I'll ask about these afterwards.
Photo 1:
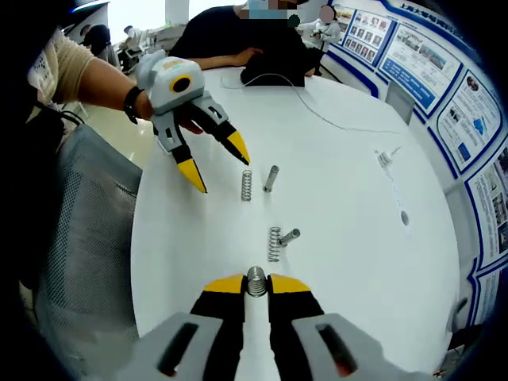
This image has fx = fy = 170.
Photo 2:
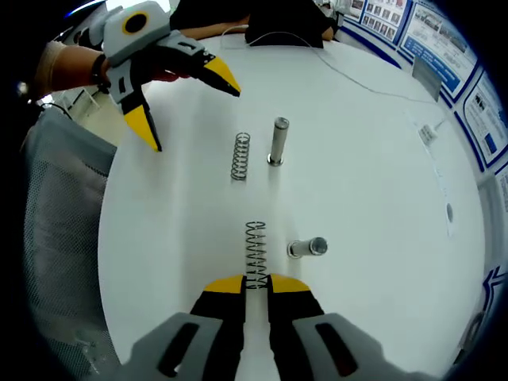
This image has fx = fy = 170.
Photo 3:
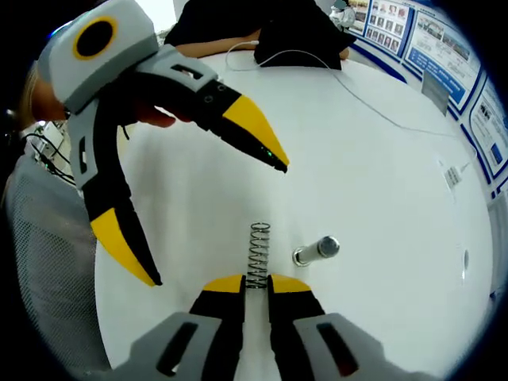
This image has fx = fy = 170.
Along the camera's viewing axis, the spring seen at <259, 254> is 0.129m out.
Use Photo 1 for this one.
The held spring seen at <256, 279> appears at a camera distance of 0.113m.
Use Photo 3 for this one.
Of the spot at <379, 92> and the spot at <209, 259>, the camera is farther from the spot at <379, 92>.
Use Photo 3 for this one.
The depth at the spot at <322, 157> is 0.173m.
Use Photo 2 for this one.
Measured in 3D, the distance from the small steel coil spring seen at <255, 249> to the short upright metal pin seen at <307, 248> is 0.061m.
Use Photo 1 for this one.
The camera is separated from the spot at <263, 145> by 0.330m.
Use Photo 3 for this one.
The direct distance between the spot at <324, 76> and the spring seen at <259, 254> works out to 0.380m.
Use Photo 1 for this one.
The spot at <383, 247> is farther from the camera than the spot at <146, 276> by 0.074m.
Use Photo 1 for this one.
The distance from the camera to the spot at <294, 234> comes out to 0.195m.
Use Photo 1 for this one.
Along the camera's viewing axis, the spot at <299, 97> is 0.455m out.
